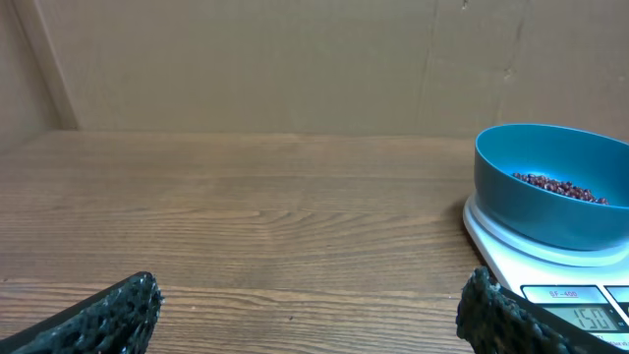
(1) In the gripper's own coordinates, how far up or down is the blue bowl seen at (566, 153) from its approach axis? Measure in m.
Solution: down 0.06 m
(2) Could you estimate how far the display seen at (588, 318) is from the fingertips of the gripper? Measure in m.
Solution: approximately 0.28 m
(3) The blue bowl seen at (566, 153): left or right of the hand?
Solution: right
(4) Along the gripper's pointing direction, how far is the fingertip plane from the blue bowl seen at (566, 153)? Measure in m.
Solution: approximately 0.27 m
